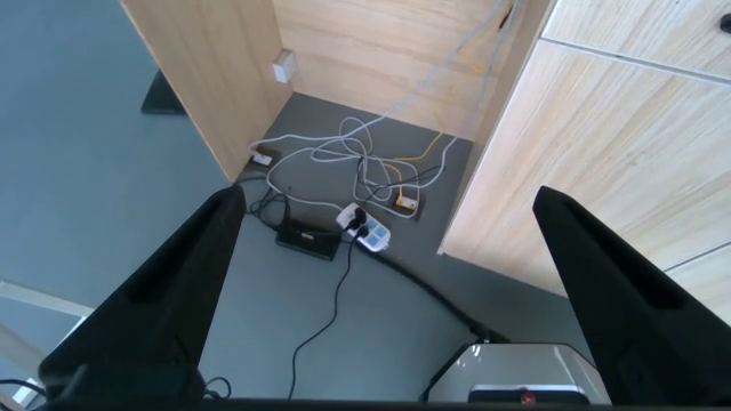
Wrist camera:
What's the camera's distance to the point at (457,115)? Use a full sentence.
Measured from the camera, the point at (457,115) is 120.8 centimetres away.
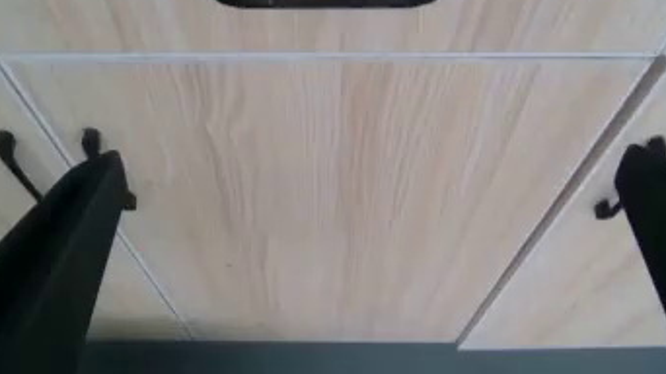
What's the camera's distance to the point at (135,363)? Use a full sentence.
Measured from the camera, the point at (135,363) is 105.7 centimetres away.
